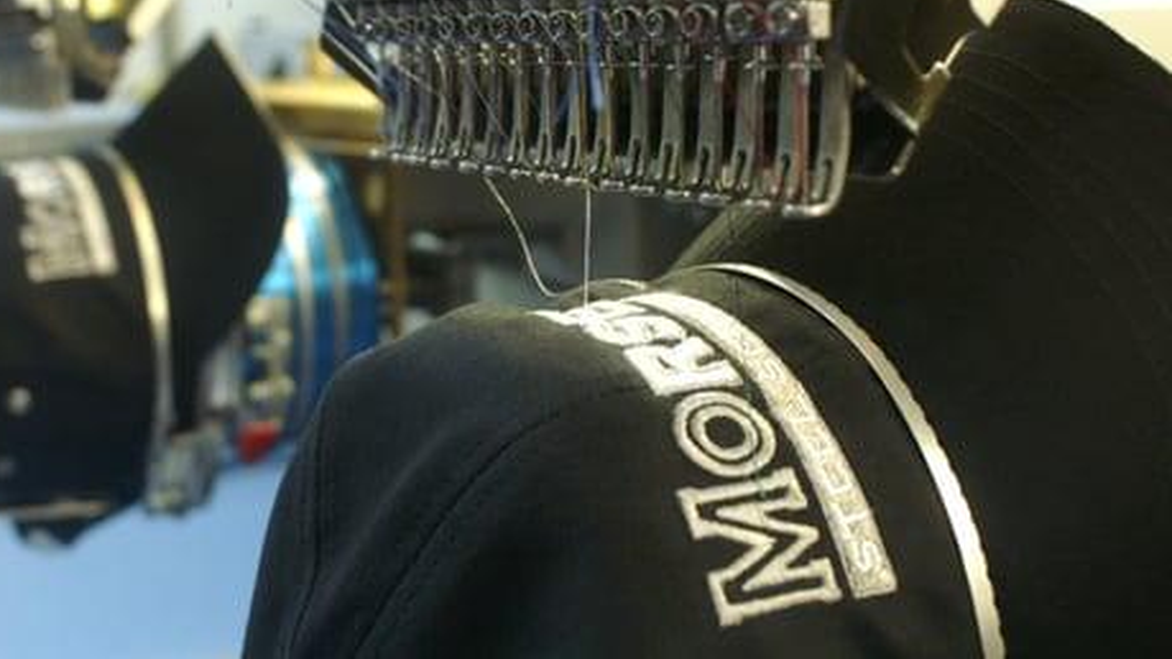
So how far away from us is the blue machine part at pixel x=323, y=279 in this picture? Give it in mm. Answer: 1139 millimetres.
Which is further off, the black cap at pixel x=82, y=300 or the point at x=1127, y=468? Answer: The black cap at pixel x=82, y=300.
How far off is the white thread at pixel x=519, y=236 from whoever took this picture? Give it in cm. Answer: 78.7 centimetres.
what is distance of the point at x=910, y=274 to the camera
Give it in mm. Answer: 655 millimetres.
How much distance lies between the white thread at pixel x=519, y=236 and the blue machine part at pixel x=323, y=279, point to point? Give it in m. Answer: 0.361 metres.
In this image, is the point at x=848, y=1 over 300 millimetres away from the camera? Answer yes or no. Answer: Yes.
